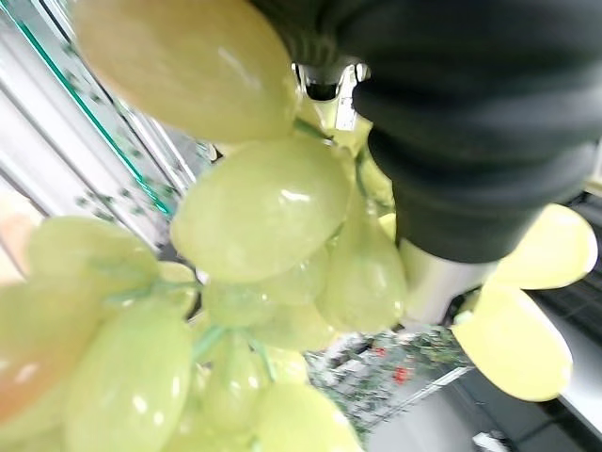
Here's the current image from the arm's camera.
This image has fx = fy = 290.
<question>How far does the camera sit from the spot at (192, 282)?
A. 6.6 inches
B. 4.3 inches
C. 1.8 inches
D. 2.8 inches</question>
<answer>B</answer>
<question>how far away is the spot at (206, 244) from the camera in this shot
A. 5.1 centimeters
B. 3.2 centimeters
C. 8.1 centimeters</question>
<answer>C</answer>
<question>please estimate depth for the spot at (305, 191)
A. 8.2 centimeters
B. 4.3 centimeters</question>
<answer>A</answer>
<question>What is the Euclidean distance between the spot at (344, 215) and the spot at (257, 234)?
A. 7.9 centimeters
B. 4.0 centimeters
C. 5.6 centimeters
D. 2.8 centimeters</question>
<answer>D</answer>
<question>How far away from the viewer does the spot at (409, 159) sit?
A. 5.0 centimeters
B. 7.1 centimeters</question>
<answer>B</answer>
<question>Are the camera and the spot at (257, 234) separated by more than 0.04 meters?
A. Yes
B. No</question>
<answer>A</answer>
